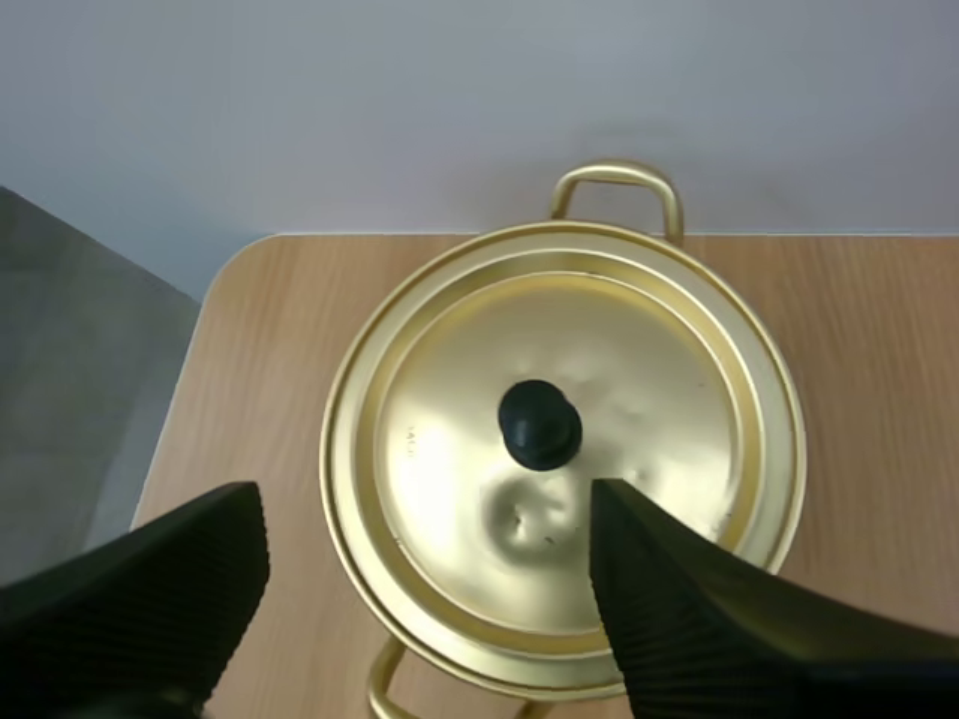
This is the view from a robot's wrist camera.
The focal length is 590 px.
The width of the small black knob is 25 mm.
Of the pair the lid and the small black knob, the one farther out is the lid.
